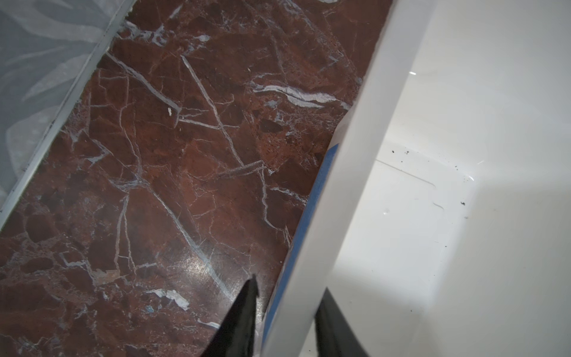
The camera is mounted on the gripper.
| 3D distance between the spot at pixel [356, 301] and the spot at pixel [106, 106] (meters) | 0.375 |
| camera proximity the spot at pixel [316, 278] vs the spot at pixel [114, 115] | spot at pixel [316, 278] |
| camera-to-spot at pixel [190, 283] distance (meters) | 0.249 |
| camera-to-spot at pixel [118, 117] distance (meters) | 0.241 |
| the spot at pixel [106, 152] distance from lens (meters) | 0.242 |
| range the spot at pixel [118, 117] to the spot at pixel [114, 115] (meters) | 0.005 |
